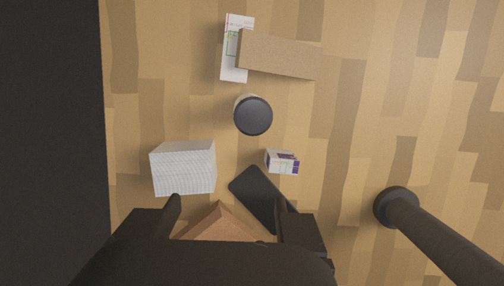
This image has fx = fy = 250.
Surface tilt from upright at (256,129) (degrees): 90
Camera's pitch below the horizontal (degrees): 76
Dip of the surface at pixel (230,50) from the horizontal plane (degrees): 0
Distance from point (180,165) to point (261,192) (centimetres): 17.4
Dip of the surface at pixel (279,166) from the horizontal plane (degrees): 0
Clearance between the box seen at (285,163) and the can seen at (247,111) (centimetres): 5.6
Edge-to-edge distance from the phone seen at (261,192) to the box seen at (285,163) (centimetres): 1.7
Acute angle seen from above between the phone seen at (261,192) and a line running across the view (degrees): 50
